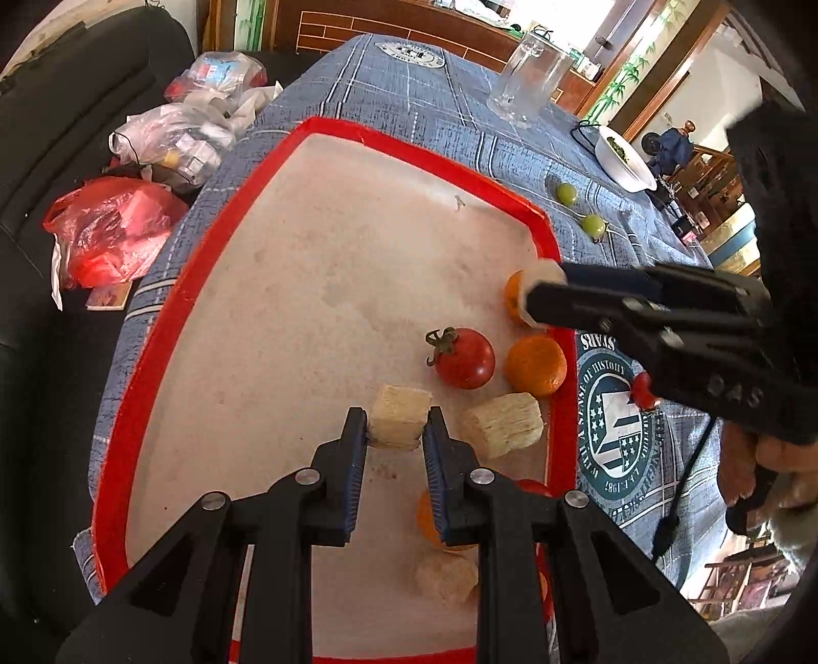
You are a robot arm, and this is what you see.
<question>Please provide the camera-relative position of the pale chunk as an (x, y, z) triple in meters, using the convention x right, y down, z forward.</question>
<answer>(0.001, 0.031, 0.108)</answer>
